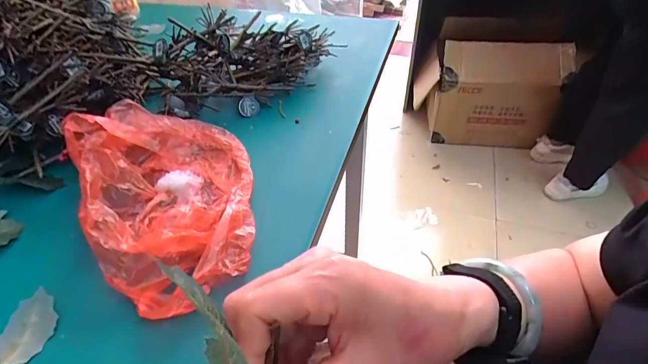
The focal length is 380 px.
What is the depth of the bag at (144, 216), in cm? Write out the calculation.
Edges: (144, 107), (144, 318)
True span ≈ 19.7 cm
Span in the image = 318 - 107 = 211 px
Distance = focal length * true span / span in the image = 380 * 19.7 / 211 = 35.5 cm
